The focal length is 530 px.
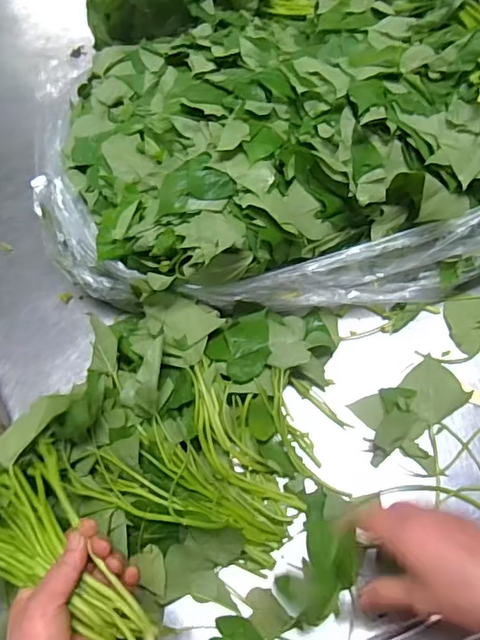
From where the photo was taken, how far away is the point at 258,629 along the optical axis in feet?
1.54

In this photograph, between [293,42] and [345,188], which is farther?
[293,42]

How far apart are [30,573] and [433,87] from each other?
0.55 metres

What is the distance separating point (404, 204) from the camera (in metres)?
0.54

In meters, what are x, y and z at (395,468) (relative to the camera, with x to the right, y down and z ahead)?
(0.157, 0.150, 0.540)

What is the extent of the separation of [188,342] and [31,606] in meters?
0.26

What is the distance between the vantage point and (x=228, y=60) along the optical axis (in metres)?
0.57

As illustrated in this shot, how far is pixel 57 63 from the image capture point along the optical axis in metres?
0.74

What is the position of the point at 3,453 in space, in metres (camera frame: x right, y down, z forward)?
(-0.197, 0.111, 0.436)

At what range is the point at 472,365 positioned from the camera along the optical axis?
575 mm

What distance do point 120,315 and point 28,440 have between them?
207 mm

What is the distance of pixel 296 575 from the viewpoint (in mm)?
492

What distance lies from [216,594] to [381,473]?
0.20 metres

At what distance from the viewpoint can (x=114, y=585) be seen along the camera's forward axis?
1.247 feet

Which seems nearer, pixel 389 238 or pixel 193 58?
pixel 389 238

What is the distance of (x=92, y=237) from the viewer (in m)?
0.55

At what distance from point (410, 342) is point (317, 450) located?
0.16 meters

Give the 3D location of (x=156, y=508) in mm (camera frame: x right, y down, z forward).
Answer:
(-73, 164, 460)

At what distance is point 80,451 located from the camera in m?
0.48

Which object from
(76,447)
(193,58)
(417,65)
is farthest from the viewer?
(193,58)

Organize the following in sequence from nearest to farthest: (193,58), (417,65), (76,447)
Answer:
(76,447)
(417,65)
(193,58)

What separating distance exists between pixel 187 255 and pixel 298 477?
0.796 feet

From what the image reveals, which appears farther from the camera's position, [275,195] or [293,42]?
[293,42]
